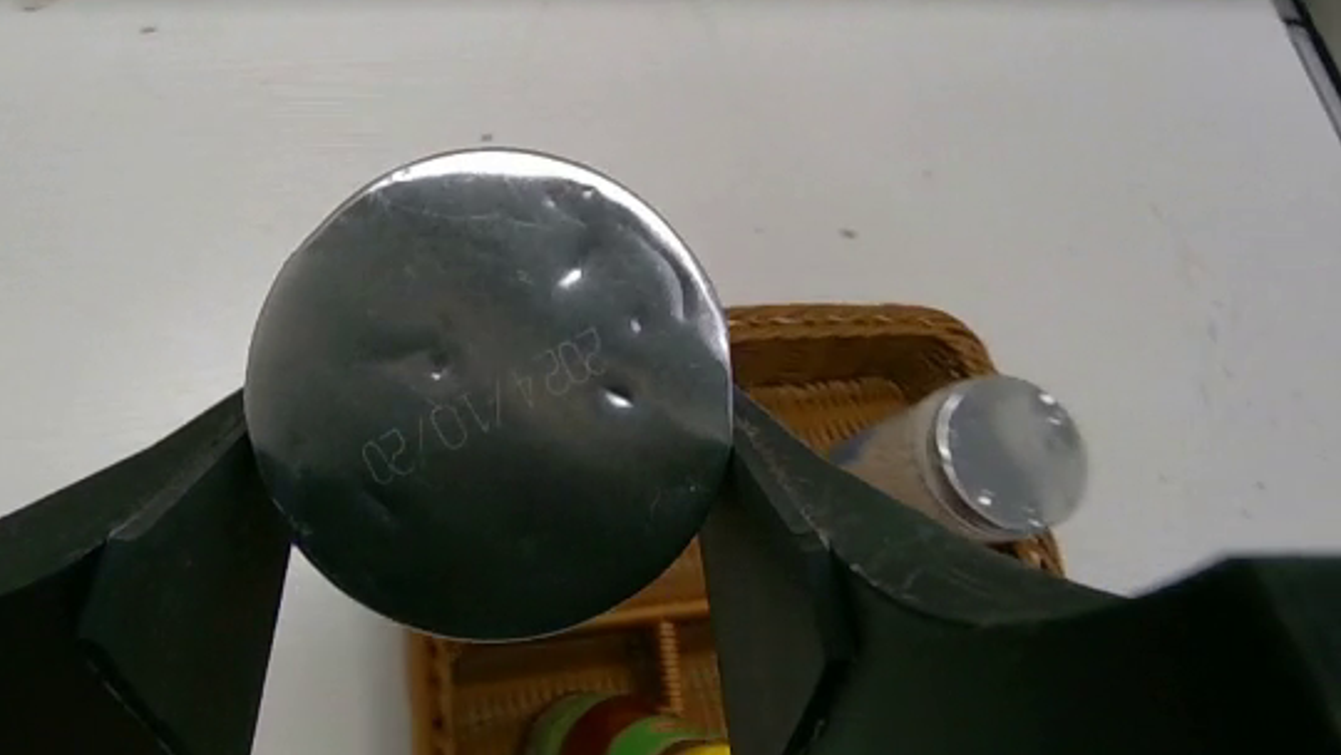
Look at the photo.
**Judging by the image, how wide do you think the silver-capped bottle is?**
Approx. 57mm.

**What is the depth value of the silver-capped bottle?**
Approx. 113mm.

